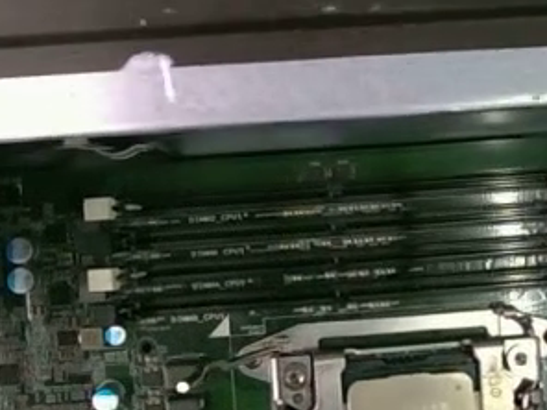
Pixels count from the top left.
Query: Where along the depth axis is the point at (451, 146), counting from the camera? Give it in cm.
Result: around 22.9 centimeters
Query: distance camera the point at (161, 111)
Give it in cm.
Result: around 7.7 centimeters
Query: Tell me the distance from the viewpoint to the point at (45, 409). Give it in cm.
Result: around 22.2 centimeters
